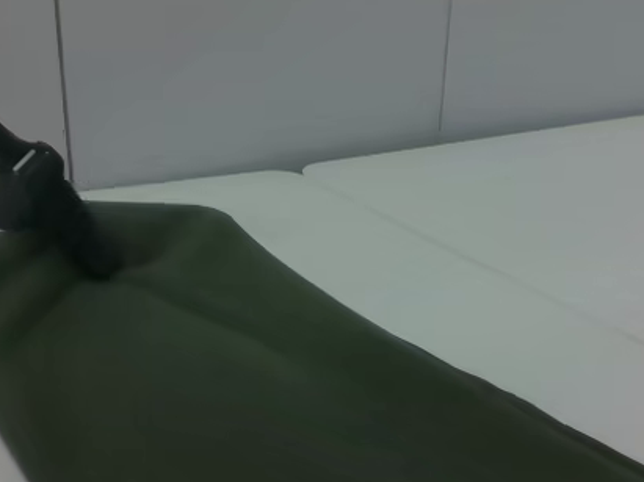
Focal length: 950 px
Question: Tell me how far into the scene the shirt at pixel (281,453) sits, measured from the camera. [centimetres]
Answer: That's 42.5 cm.

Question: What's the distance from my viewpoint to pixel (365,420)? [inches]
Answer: 18.0 in from the camera.

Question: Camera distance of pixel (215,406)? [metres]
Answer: Estimated at 0.463 m.

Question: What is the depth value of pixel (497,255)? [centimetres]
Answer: Maybe 68.7 cm.

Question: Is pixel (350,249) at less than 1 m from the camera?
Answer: Yes

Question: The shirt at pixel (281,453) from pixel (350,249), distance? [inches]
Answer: About 11.3 in, straight-line.

